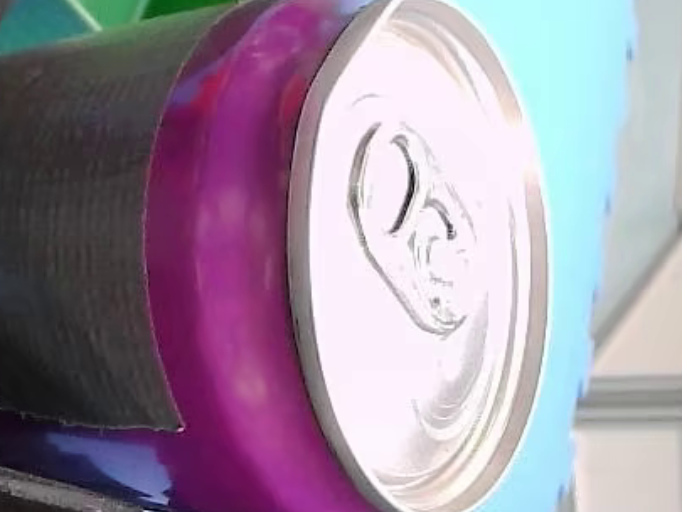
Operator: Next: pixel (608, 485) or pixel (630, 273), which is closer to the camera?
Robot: Pixel (608, 485).
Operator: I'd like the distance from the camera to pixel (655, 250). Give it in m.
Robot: 1.68 m.
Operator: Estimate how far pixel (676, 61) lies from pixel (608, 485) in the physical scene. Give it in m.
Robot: 0.77 m.
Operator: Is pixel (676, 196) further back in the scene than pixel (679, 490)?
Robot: Yes.
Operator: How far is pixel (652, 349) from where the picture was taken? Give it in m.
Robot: 1.41 m.
